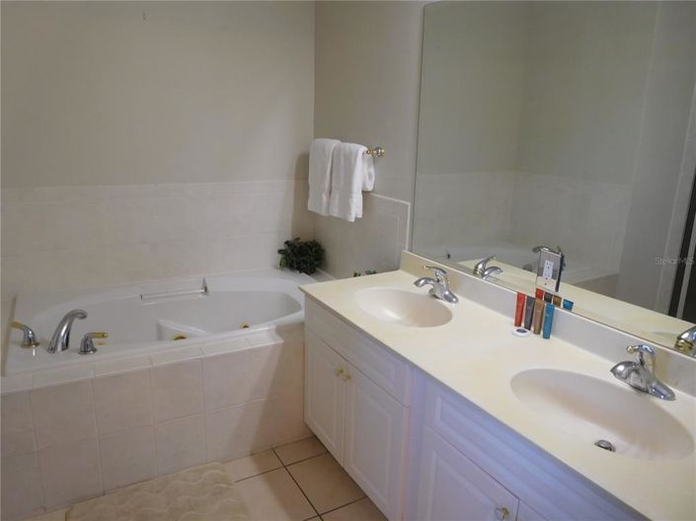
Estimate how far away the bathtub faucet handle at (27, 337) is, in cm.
210.6
